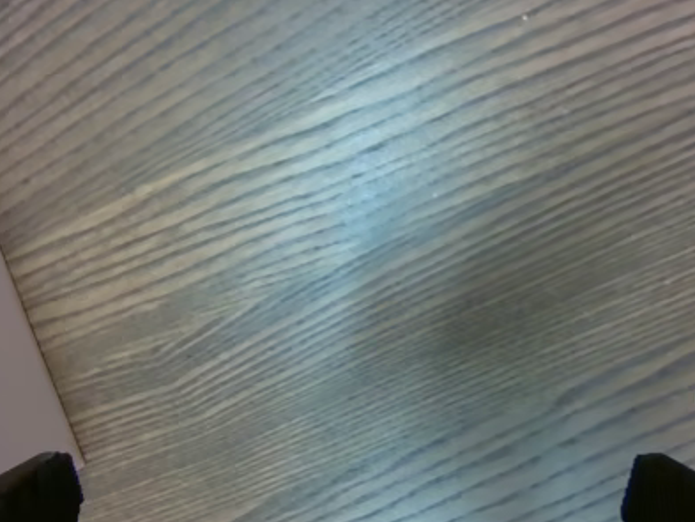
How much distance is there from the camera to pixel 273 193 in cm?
26.7

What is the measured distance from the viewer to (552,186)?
0.251 metres

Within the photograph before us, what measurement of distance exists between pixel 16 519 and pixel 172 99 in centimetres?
22.5

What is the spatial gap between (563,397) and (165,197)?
0.679 ft

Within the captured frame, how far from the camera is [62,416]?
11.34 inches

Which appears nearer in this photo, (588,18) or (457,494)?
(588,18)

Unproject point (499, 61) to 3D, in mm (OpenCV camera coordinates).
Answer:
(65, -86, 250)

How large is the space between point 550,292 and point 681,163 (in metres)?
0.076

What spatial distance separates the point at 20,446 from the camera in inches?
9.98

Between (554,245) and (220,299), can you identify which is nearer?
(554,245)

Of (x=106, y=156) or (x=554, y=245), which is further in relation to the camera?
(x=106, y=156)

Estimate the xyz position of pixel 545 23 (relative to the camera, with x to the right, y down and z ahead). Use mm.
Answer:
(84, -100, 246)

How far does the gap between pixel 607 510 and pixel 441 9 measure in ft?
0.778

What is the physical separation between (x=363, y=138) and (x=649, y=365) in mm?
162

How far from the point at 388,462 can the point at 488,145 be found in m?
0.154

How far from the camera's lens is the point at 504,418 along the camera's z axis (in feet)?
0.860

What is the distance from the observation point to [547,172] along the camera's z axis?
0.823 feet

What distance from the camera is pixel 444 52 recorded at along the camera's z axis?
25.2 centimetres

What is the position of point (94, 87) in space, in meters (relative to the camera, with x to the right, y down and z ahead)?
(-0.121, -0.083, 0.274)

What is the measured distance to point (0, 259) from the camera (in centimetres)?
28.5

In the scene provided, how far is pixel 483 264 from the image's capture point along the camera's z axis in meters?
0.258
